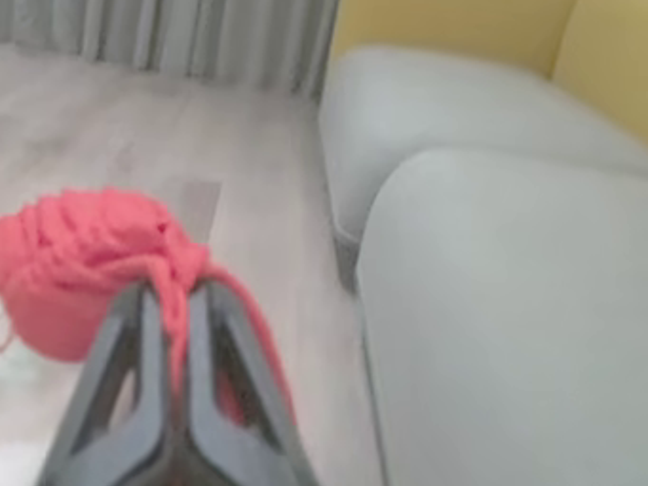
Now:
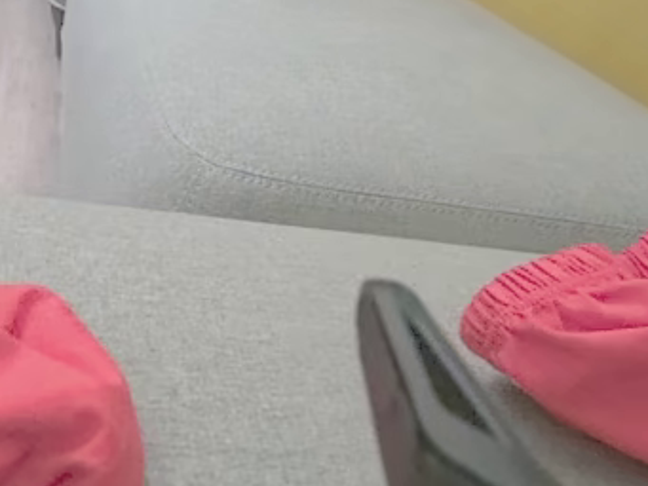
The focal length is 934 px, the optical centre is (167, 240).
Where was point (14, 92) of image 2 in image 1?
[304, 332]
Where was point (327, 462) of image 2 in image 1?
out of view
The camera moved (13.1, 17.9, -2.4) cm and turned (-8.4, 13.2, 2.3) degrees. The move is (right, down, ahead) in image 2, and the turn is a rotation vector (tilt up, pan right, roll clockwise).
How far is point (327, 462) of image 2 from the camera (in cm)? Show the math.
In image 1: out of view, so can't triangulate
Estimated depth ≈ 27.1 cm
